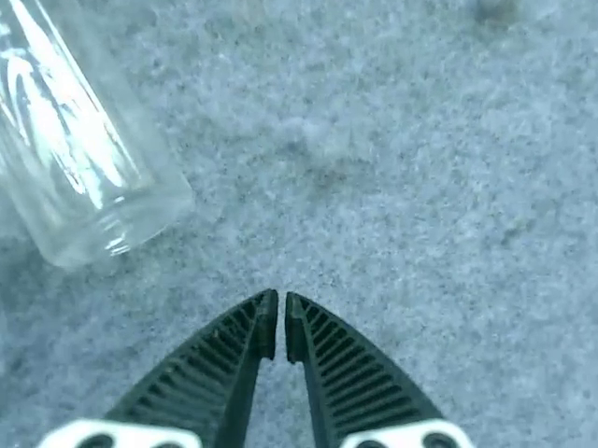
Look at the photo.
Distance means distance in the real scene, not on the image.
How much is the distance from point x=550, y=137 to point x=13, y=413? 19.6 centimetres
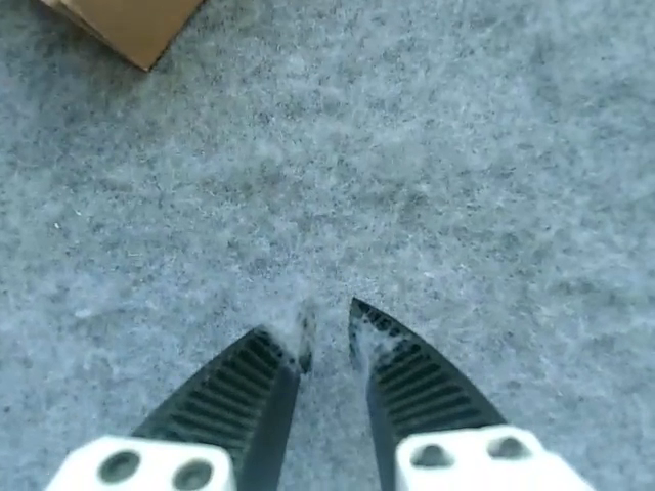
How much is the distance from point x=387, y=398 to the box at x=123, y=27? 12.4 centimetres
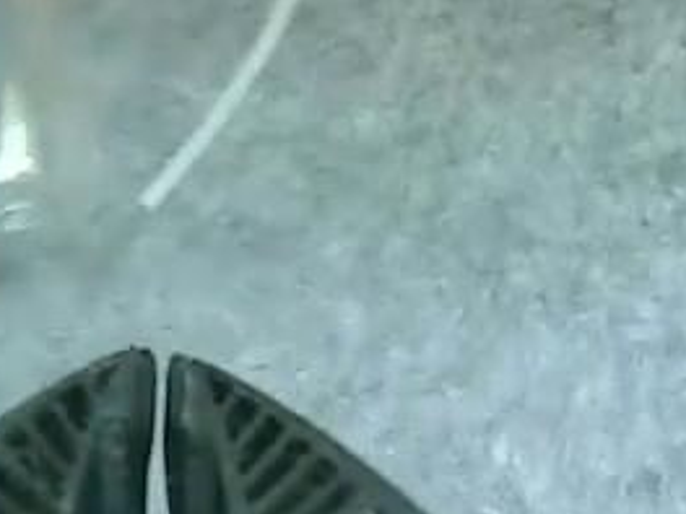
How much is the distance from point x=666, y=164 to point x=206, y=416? 15.1 centimetres
